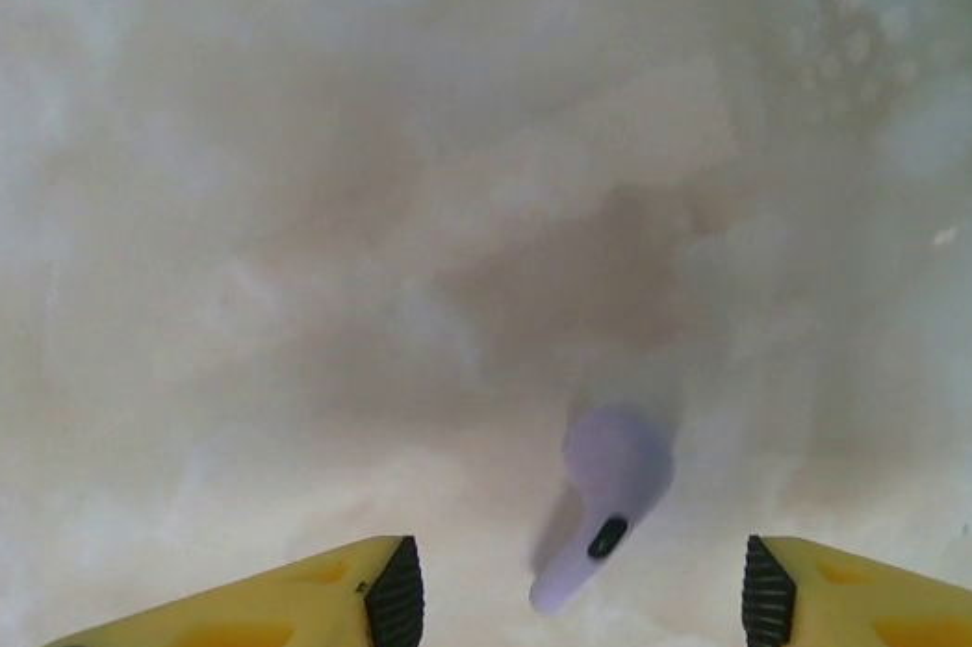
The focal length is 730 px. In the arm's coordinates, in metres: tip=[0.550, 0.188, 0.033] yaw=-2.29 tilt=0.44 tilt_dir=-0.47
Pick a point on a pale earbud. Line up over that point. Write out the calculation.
Pale earbud: pixel (618, 456)
Going straight down, the gripper lands at: (597, 521)
Error right in the image ≈ 0.003 m
Error up in the image ≈ 0.010 m
Image right, in the arm's axes = (cos(yaw), sin(yaw)) = (cos(-2.29), sin(-2.29)) = (-0.659, -0.752)
Image up, in the arm's axes = (-sin(yaw), cos(yaw)) = (0.752, -0.659)
Move = error right * image right + error up * image up = 0.003 * (-0.659, -0.752) + 0.010 * (0.752, -0.659) = (0.006, -0.009) m
Goal = tip + move = (0.550, 0.188) + (0.006, -0.009) = (0.556, 0.179) m
Length of the move = sqrt(0.006^2 + (-0.009)^2) = 0.011 m
Lined up already (within 0.02 m)? 0.011 < 0.02, so yes
